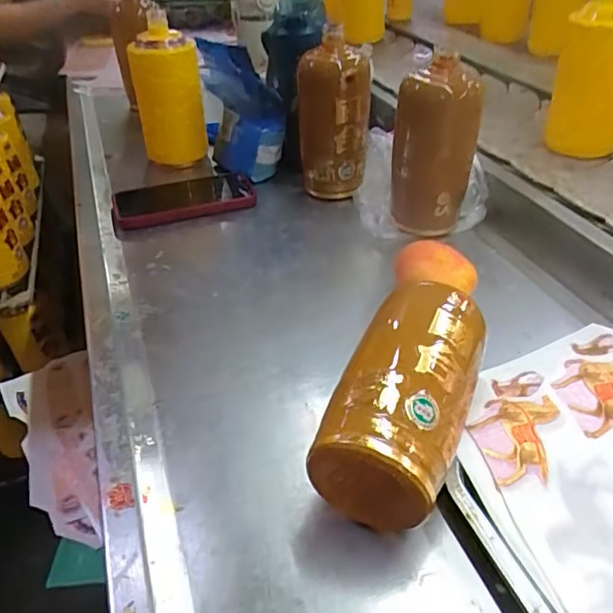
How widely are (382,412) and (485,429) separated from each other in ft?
0.34

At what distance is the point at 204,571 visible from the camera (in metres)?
0.32

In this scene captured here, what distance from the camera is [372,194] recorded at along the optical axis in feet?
2.16

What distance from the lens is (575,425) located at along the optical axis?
36.8 cm

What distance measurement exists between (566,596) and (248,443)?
21.5 cm

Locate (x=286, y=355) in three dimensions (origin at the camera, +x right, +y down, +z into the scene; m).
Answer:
(-0.017, 0.041, 0.458)

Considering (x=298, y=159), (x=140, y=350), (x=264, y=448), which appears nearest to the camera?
(x=264, y=448)

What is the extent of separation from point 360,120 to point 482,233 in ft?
0.64

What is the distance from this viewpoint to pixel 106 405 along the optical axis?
414 millimetres

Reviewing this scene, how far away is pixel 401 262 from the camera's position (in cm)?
50.4

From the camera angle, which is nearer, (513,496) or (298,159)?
(513,496)

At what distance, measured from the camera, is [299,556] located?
32.5 centimetres

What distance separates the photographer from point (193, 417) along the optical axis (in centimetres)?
41.0

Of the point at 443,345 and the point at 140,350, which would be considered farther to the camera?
the point at 140,350

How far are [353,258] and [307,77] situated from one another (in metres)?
0.22

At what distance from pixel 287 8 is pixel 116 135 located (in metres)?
0.40

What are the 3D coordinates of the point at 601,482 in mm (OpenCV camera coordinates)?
(188, 112, 346)

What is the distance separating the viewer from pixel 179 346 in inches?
18.75

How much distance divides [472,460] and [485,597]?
0.08m

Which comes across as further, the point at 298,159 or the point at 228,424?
the point at 298,159

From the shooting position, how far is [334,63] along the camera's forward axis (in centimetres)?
61.2

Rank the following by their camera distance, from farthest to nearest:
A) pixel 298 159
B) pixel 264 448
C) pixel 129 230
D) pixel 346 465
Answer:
pixel 298 159 → pixel 129 230 → pixel 264 448 → pixel 346 465

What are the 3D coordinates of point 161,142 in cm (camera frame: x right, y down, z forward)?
(-21.4, -24.3, 80.6)
